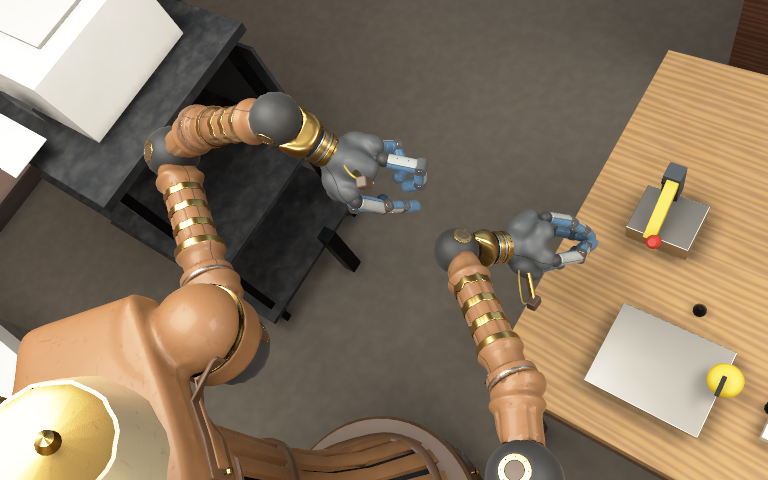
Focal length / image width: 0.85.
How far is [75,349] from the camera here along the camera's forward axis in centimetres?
101.6

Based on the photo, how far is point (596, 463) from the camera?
199.1cm

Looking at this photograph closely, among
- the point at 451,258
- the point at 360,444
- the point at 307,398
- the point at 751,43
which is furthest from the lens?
the point at 307,398

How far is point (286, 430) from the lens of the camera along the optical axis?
2.326 metres

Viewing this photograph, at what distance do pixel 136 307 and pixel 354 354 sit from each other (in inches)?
55.50

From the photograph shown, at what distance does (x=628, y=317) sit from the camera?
4.319 ft

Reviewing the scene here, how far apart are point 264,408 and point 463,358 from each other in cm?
74.6

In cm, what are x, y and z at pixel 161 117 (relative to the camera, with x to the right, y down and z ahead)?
(-55.0, -30.3, 162.8)

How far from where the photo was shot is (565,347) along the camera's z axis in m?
1.369

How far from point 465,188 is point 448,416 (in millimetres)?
853

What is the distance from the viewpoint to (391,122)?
2.744 meters

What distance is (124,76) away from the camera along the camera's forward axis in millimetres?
1625

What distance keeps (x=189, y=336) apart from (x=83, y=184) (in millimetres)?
822

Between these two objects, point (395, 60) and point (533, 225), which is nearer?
point (533, 225)

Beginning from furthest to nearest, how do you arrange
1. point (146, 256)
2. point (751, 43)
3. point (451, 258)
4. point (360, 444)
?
point (146, 256)
point (751, 43)
point (360, 444)
point (451, 258)

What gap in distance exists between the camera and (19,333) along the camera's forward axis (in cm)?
223.8

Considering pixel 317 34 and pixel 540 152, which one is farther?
pixel 317 34

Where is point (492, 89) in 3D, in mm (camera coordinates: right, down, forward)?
(438, -608, 2662)

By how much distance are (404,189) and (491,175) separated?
1.455 meters

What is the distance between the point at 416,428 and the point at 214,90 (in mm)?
1338

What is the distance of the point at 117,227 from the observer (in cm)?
276.4

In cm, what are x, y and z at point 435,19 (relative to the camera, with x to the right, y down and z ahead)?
(22.7, -97.1, 290.4)

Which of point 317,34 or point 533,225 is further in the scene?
point 317,34
